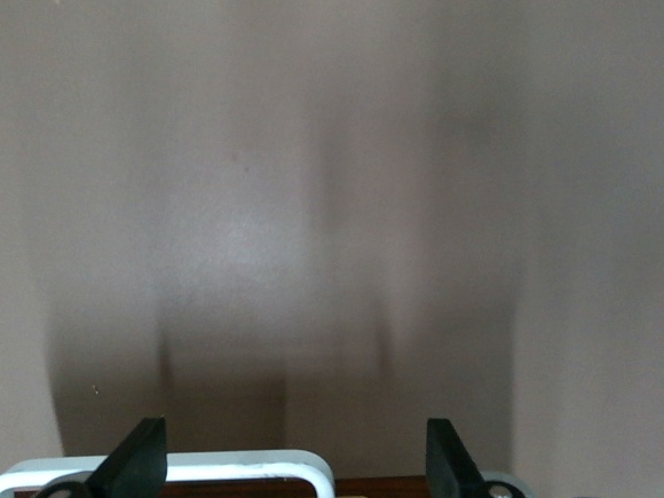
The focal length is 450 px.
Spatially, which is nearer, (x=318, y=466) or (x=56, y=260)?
(x=318, y=466)

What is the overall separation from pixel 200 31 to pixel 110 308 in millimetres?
210

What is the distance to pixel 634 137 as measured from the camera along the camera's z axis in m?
0.31

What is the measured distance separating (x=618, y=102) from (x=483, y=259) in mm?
138

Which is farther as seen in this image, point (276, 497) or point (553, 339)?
point (553, 339)

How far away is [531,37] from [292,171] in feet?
0.60

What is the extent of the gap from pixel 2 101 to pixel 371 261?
284 millimetres

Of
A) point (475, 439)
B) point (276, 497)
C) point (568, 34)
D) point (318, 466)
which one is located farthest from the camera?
point (475, 439)

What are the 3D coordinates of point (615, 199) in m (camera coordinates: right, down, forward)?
(0.200, -0.035, 0.315)

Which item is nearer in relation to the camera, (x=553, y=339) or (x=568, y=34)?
(x=568, y=34)

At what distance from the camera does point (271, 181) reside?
0.32 metres

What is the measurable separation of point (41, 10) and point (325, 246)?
0.25 m

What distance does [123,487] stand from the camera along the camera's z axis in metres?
0.12

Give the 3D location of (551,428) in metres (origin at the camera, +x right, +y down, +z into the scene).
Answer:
(0.170, 0.140, 0.340)

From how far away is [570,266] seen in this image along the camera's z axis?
32.2 centimetres

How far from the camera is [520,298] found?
326 mm

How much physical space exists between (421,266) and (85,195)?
250 millimetres

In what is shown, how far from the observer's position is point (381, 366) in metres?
0.34

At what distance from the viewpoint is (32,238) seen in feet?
1.06

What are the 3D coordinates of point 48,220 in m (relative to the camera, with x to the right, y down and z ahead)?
(-0.209, -0.021, 0.322)

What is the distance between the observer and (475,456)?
345mm

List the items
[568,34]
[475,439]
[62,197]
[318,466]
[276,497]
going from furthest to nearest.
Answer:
1. [475,439]
2. [62,197]
3. [568,34]
4. [276,497]
5. [318,466]

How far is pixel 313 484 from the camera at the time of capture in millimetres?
217
